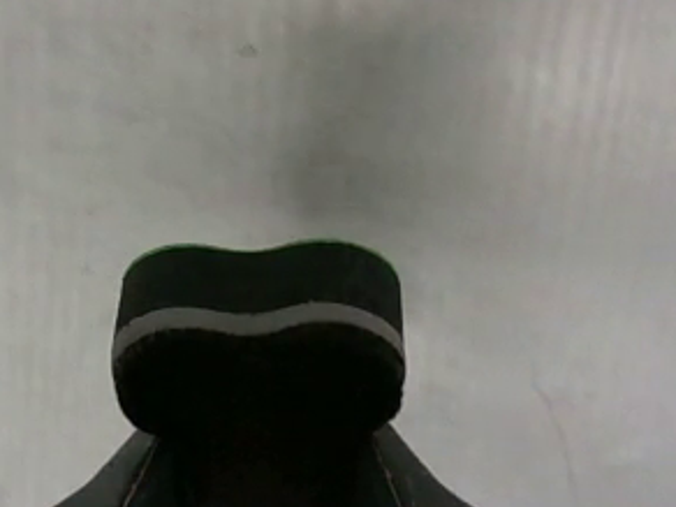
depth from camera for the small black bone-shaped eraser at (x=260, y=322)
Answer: 5in.
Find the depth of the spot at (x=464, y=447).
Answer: 9in.
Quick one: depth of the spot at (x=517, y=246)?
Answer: 8in.
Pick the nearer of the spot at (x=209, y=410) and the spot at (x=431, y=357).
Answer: The spot at (x=209, y=410).
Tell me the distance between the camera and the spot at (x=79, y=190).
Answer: 8in.
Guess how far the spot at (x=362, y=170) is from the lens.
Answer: 8in.
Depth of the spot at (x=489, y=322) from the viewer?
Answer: 8in.
